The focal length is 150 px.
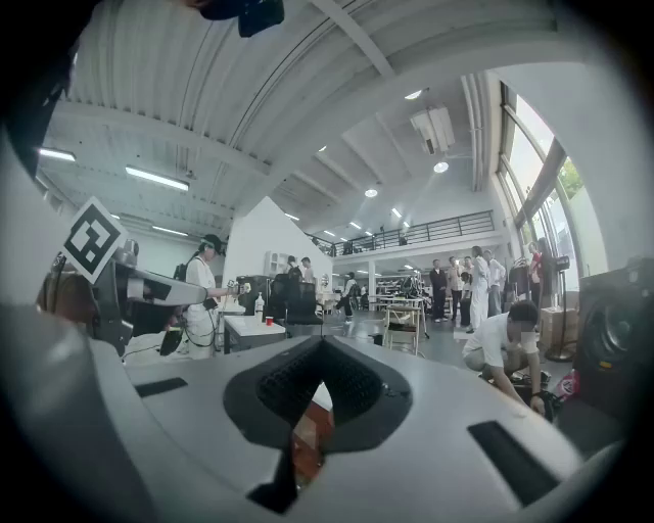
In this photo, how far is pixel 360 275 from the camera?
7.655 meters

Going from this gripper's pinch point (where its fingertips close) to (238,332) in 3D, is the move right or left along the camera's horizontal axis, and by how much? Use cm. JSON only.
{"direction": "left", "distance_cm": 69.5}

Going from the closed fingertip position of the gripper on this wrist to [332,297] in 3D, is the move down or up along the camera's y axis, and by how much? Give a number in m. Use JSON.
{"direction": "down", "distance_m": 1.385}

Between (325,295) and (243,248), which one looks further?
(325,295)

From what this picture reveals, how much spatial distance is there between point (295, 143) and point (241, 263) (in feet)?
9.259

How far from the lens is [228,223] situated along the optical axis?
3779mm

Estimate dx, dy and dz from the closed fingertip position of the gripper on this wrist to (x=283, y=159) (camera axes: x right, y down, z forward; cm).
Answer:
(-54.5, -134.4, 165.5)

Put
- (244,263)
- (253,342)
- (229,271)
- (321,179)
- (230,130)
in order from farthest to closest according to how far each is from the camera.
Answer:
(321,179) > (244,263) > (229,271) > (230,130) > (253,342)

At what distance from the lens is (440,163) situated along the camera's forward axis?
3.862m

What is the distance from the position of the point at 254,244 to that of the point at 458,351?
183.11 inches

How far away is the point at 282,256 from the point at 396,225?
508.7cm

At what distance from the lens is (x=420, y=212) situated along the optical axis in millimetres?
5650

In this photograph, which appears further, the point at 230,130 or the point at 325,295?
the point at 325,295

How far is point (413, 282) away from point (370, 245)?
200.84 inches

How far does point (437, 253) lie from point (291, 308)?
5440 millimetres

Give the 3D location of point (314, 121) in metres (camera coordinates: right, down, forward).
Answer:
(-0.129, -1.516, 1.350)

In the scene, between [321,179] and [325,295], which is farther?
[321,179]

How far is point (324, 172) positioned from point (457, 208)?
5720 millimetres

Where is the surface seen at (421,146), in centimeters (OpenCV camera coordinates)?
(342.0, -403.4, 425.6)

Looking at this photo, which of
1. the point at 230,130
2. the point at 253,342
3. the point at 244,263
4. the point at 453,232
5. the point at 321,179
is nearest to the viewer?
the point at 253,342

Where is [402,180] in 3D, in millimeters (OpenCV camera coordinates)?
(3463, -3589, 6143)

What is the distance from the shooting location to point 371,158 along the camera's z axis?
5.469 meters

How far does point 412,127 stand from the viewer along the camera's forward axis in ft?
12.013

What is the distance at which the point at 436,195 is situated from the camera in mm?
5114

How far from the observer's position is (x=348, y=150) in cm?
532.6

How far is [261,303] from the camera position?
1557 mm

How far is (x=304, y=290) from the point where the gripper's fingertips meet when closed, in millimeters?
2469
